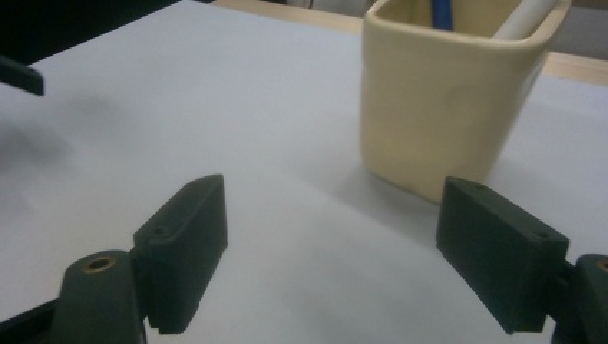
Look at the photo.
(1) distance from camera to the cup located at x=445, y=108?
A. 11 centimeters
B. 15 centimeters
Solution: B
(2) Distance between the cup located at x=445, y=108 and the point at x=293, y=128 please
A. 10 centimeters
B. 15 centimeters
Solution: B
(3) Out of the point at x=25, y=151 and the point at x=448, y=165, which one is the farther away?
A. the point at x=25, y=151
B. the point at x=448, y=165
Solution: A
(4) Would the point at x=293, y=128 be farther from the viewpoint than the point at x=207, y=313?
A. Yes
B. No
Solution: A
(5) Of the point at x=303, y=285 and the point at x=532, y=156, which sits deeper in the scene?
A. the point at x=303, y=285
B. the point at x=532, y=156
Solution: B
